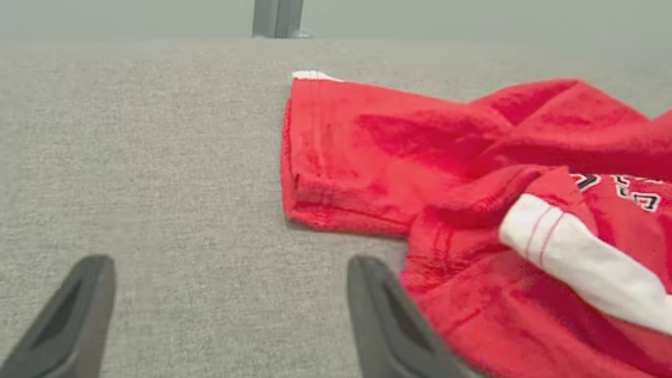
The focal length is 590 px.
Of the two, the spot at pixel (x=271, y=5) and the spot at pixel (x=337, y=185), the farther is the spot at pixel (x=271, y=5).
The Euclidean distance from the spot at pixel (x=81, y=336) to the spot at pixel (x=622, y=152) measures 0.294 m.
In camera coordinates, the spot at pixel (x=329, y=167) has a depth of 0.308 m.
